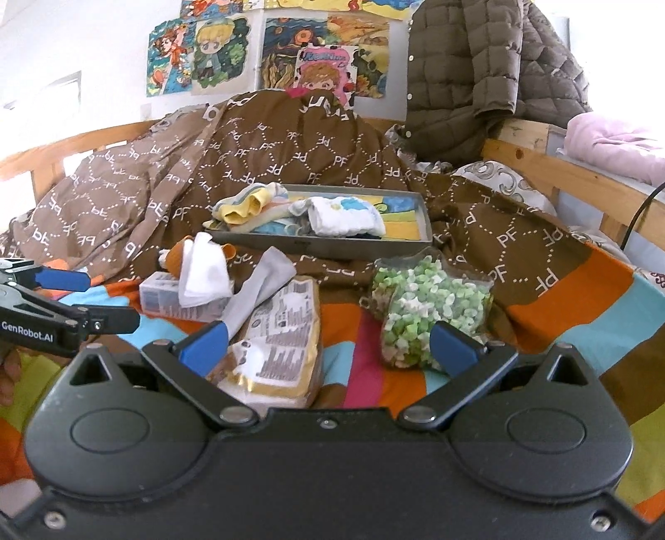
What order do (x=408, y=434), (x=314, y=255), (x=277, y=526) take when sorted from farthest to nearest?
1. (x=314, y=255)
2. (x=408, y=434)
3. (x=277, y=526)

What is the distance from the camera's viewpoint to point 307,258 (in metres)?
0.522

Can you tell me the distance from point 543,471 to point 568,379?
4.5cm

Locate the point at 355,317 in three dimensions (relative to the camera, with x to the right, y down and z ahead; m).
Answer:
(0.026, 0.066, 0.464)

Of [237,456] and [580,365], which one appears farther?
[580,365]

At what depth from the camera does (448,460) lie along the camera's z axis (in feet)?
0.152

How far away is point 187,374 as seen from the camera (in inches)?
2.88

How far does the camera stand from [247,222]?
1.799ft

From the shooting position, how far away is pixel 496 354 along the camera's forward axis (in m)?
0.083

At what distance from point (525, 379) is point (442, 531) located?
0.061 m

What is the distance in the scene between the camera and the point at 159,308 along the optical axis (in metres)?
0.406

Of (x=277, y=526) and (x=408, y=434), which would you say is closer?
(x=277, y=526)

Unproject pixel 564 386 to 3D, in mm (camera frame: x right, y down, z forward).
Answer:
(58, 29, 61)

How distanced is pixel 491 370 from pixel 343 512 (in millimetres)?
57

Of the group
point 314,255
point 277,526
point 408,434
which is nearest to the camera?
point 277,526

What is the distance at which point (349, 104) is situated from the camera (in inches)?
66.88

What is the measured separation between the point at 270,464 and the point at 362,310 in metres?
0.436

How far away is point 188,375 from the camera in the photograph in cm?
7.3

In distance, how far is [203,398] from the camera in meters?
0.064

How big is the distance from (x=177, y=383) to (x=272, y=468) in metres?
0.037

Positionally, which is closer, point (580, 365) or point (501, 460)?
point (501, 460)

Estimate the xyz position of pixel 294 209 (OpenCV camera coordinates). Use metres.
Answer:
(-0.081, -0.119, 0.575)
